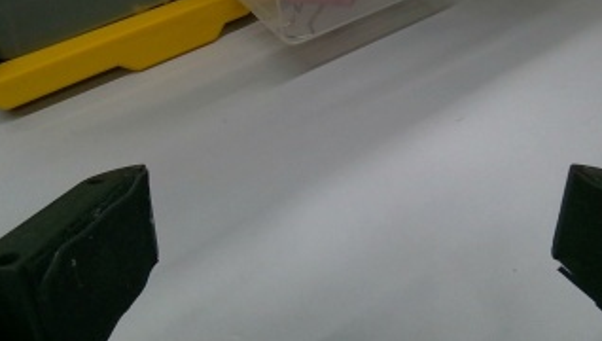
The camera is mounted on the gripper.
<question>How far off is the surface at column 599, row 86 from whoever took this picture? Roughly is fine.</question>
<answer>7in.</answer>
<question>For this image, determine the depth of the surface at column 356, row 163. Roughly is fine.</question>
<answer>7in.</answer>
<question>Of the two, the surface at column 406, row 302 and the surface at column 106, row 165, which is closest to the camera?</question>
<answer>The surface at column 406, row 302.</answer>
<question>Of the surface at column 294, row 165 and the surface at column 481, row 50, which is a longer way from the camera?</question>
<answer>The surface at column 481, row 50.</answer>
<question>Now find how far the surface at column 106, row 165 is from the surface at column 356, row 163. Roughly is fine.</question>
<answer>4in.</answer>
